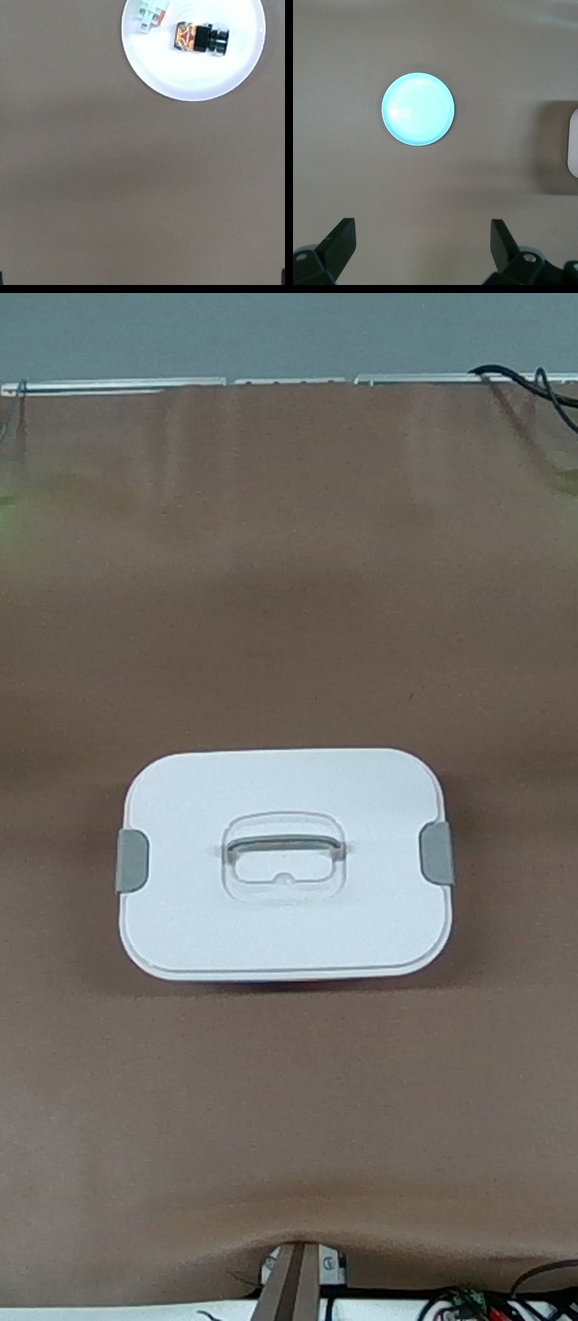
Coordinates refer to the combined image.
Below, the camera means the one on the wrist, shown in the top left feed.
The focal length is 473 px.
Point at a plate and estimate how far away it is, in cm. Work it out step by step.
Position in the image: (183, 83)
Edge pixels: (121, 28), (264, 28)
Size in pixels = 264 - 121 = 143 px
Physical size ≈ 18.5 cm
Distance = focal length * physical size / size in pixels = 473 * 18.5 / 143 = 61.2 cm
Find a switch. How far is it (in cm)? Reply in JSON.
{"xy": [201, 38], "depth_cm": 59.3}
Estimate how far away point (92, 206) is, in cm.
66.7
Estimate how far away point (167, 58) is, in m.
0.62
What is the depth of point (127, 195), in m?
0.66
